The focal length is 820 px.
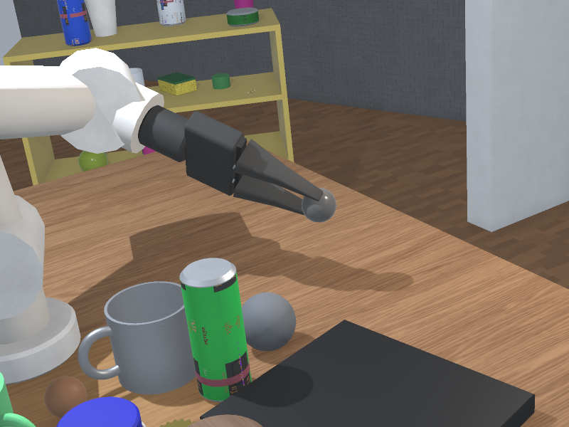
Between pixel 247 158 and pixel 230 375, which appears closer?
pixel 230 375

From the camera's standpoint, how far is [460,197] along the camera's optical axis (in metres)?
2.91

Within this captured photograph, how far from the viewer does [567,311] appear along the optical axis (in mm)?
887

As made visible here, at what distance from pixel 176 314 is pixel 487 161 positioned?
6.282 ft

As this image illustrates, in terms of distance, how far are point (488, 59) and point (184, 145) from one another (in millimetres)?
1682

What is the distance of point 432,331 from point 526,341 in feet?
0.32

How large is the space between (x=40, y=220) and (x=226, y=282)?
279mm

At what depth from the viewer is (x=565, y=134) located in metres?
2.68

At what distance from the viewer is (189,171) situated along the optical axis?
990mm

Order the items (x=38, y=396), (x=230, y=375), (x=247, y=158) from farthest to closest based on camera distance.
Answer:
(x=247, y=158) → (x=38, y=396) → (x=230, y=375)

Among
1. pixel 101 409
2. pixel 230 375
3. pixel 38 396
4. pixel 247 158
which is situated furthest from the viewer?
pixel 247 158

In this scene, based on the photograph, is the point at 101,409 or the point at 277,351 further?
the point at 277,351

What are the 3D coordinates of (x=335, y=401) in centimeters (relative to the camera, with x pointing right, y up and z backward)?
(4.6, -17.0, -74.7)

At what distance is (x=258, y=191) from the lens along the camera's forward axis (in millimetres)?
965

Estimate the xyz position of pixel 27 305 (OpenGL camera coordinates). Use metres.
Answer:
(-0.263, -0.094, -0.842)

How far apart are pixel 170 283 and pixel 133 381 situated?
0.11 m

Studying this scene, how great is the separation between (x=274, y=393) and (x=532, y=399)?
0.23 metres

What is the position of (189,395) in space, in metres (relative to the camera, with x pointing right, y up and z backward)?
(-0.094, -0.179, -0.813)

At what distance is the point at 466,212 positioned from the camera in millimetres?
2794

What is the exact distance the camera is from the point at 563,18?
2.51m

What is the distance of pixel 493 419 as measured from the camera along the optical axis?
2.302 feet

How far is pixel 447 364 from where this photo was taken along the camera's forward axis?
0.78 m

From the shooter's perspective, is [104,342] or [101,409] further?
[104,342]
